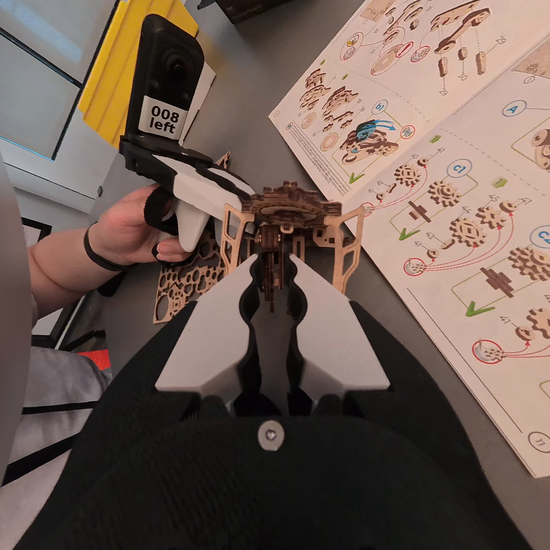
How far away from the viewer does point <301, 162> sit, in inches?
about 7.6 in
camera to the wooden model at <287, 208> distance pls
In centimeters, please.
about 11.6 cm
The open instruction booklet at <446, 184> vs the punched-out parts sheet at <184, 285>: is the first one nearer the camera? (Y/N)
Y
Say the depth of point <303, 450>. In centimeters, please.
about 4.8 cm
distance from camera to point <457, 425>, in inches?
about 2.2 in
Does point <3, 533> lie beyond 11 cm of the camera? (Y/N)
Y
